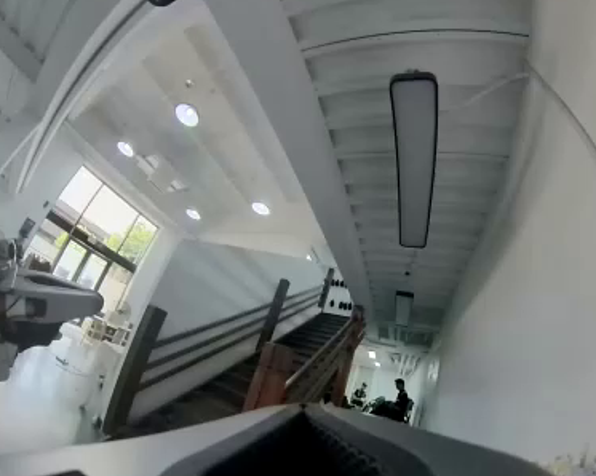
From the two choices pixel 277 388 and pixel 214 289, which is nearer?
pixel 277 388

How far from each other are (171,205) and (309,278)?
563.0 centimetres

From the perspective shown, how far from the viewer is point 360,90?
1318 mm

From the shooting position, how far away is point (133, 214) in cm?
688.2

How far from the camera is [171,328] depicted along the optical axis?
2.267 m

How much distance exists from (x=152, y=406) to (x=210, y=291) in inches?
56.99

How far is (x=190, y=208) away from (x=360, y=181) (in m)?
7.400

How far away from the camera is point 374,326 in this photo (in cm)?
445.8

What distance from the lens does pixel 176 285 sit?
7.778 feet

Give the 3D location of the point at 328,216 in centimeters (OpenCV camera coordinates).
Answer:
(25.1, -18.3, 203.4)

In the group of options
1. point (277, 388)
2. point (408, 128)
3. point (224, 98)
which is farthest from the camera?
point (224, 98)

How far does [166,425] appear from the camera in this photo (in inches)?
69.29

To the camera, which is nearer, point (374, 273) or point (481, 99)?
point (481, 99)

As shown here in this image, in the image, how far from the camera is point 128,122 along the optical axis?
17.695ft

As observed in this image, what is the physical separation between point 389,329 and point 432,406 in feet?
6.709

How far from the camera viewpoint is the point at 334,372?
295.8cm

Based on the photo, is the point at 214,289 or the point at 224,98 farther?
the point at 224,98

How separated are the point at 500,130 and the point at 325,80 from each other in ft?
3.426

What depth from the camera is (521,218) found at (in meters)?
0.993

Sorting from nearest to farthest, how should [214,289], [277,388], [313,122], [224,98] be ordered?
[277,388] < [313,122] < [214,289] < [224,98]

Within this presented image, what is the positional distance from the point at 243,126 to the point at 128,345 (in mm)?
4535

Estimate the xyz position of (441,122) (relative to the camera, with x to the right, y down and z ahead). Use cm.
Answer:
(81.8, -71.0, 127.4)

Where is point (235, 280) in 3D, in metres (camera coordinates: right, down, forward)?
(-0.856, 0.560, 3.227)
